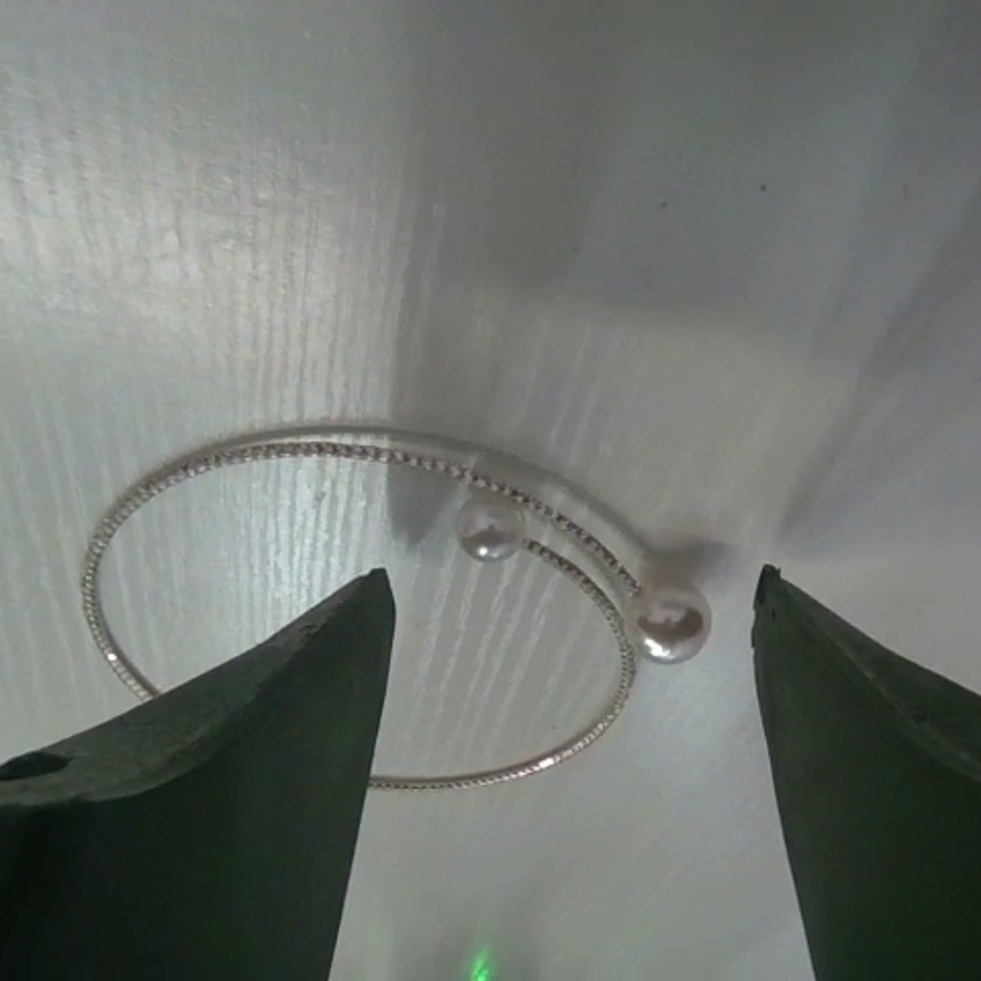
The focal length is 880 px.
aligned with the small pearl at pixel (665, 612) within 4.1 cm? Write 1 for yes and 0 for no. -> 1
